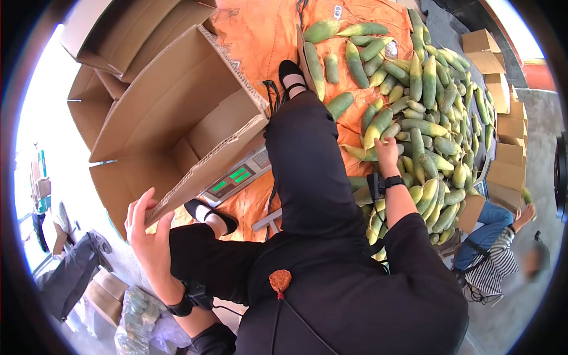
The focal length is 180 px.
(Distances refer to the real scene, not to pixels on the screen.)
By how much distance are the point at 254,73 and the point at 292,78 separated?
15.6 centimetres

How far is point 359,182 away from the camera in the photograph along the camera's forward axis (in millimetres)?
661

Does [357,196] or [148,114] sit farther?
[357,196]

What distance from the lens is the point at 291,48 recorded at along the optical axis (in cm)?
56.1

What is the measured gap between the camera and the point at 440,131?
54.4 centimetres

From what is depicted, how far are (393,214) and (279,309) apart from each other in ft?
1.024

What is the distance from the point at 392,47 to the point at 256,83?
0.687 meters

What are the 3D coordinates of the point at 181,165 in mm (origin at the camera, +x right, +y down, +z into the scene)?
(-380, -41, 537)

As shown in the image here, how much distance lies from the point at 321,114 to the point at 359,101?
49.7 centimetres

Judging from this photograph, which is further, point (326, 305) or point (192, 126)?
point (192, 126)

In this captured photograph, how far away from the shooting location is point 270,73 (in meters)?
0.594

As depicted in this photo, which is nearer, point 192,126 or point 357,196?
point 192,126

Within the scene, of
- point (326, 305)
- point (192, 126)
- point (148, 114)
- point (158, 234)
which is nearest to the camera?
point (326, 305)

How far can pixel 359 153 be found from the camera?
24.73 inches

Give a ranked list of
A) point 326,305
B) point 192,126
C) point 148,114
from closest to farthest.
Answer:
point 326,305 → point 148,114 → point 192,126

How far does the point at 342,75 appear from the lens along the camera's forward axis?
623mm

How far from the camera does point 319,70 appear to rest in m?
0.574

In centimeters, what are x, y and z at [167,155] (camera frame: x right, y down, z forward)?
(-43.0, -7.5, 51.5)

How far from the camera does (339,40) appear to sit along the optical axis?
58.4 centimetres

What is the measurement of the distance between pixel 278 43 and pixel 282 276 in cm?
74.1

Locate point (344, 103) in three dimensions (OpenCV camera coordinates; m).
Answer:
(0.183, -0.265, 0.595)

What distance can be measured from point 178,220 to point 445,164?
3.945ft

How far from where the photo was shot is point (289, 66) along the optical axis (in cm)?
58.4
